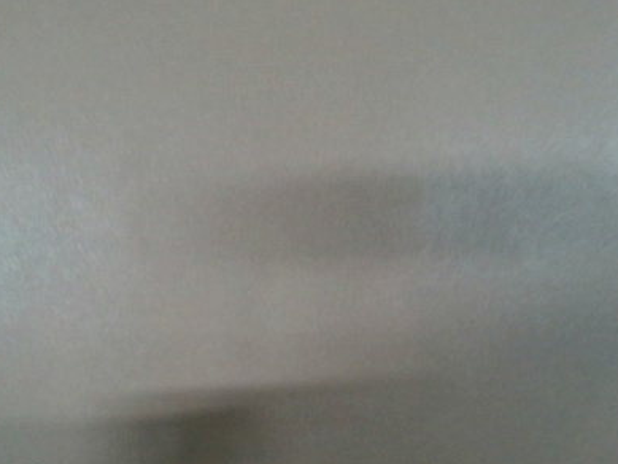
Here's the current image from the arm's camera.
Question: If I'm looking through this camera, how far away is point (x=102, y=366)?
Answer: approx. 20.9 centimeters

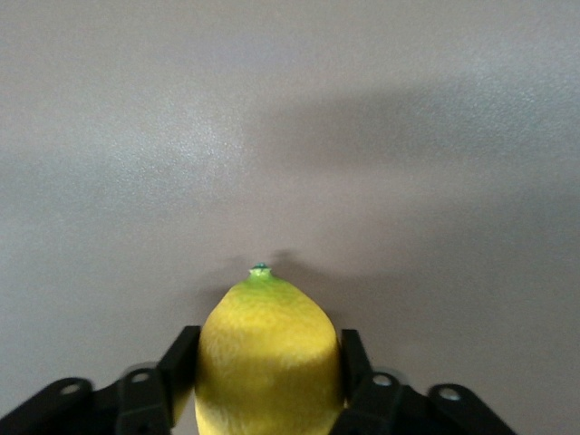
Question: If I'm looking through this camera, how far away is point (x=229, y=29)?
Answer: approx. 14.8 centimeters

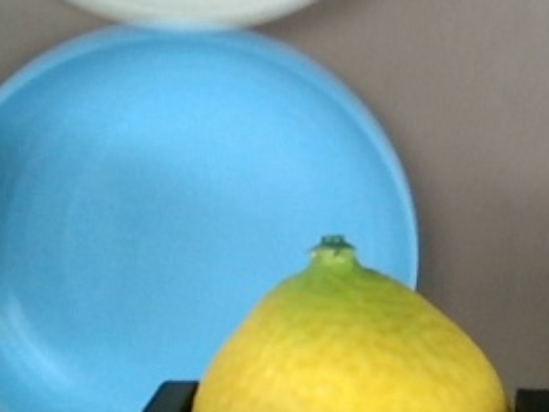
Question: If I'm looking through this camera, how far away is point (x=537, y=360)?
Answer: approx. 37.7 centimeters

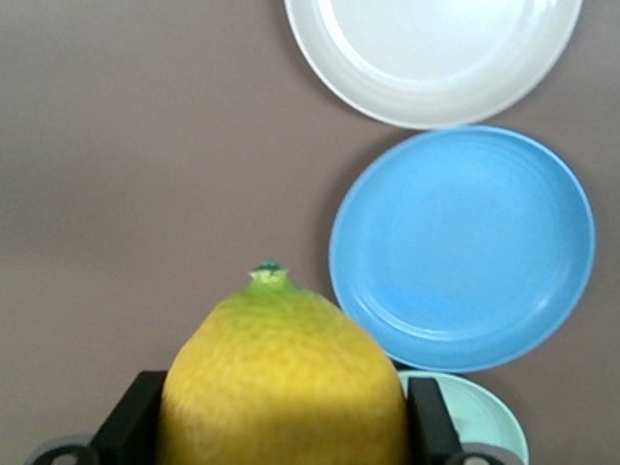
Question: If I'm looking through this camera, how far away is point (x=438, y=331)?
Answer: approx. 50.1 centimeters

